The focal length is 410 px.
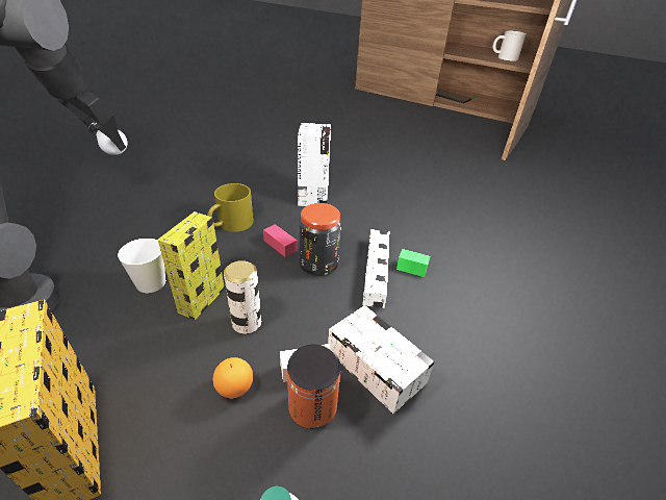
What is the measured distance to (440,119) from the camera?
1601 millimetres

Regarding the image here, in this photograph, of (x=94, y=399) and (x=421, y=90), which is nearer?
(x=94, y=399)

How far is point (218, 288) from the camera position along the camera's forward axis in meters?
0.791

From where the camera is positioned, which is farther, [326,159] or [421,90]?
[421,90]

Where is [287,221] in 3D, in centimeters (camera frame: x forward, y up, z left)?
(100.9, 7.1, 11.3)

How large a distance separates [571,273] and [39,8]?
1101 millimetres

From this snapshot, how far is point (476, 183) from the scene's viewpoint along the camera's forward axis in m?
1.205

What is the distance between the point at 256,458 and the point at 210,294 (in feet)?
1.049

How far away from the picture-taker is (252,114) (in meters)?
1.549

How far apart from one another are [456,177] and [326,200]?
44.0 cm

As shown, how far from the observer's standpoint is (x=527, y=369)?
2.296ft

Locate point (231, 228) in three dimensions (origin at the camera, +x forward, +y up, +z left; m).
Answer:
(0.959, 0.050, 0.240)

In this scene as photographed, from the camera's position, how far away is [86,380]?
1.967 feet

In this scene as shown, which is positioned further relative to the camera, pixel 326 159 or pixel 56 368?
pixel 326 159

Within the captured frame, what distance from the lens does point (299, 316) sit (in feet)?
2.523

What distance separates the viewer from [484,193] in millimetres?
1164

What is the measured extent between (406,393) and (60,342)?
1.581 ft
